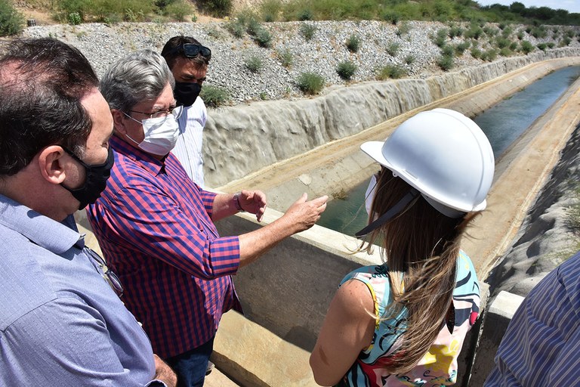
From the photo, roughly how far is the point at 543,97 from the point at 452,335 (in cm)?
3114

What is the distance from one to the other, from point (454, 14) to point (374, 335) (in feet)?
123

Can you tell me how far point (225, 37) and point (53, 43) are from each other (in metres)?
14.1

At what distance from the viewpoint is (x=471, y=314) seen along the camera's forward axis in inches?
58.4

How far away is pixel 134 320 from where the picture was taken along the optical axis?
53.9 inches

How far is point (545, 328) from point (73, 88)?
163 cm

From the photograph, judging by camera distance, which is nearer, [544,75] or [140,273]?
[140,273]

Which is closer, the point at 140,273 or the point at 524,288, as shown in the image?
the point at 140,273

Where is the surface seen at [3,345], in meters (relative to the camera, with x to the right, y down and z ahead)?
(-0.70, 0.37, 0.98)

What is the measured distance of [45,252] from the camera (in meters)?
1.10

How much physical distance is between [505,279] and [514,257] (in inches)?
28.4

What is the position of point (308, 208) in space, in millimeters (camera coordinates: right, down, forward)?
(96, 80, 2055)

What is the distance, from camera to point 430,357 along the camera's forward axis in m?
1.39

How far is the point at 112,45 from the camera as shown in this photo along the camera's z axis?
11.2 metres

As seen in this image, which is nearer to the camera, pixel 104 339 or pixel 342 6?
pixel 104 339

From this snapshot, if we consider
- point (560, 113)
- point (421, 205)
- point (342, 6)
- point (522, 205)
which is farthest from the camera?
point (342, 6)

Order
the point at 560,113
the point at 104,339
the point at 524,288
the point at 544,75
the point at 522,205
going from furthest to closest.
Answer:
1. the point at 544,75
2. the point at 560,113
3. the point at 522,205
4. the point at 524,288
5. the point at 104,339

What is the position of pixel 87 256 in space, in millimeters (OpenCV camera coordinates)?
(-662, 207, 1300)

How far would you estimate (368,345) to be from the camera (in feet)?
4.27

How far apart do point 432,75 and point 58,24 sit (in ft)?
54.2

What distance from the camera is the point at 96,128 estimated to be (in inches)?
50.7

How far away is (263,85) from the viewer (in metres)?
13.0

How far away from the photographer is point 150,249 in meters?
1.75
